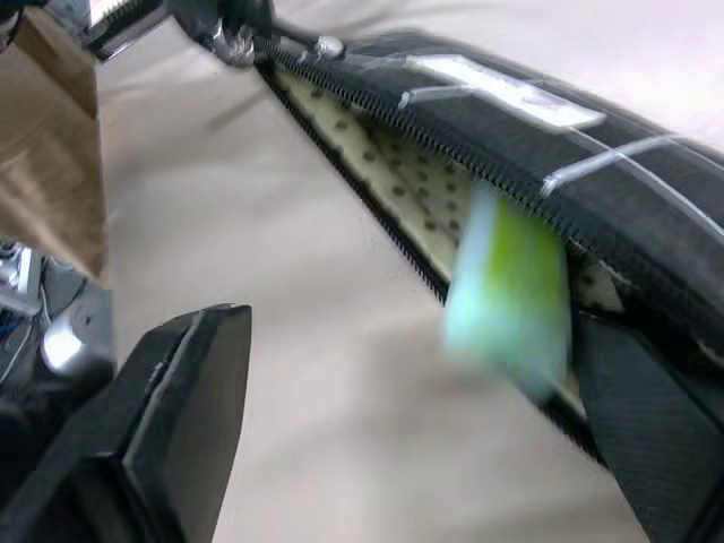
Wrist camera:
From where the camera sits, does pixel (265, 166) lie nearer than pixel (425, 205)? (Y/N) N
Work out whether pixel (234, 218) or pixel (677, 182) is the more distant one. Pixel (234, 218)
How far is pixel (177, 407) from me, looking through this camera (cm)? About 6.0 centimeters
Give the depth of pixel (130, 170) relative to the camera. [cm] About 27.9 centimeters
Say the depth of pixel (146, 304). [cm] About 22.3 centimeters
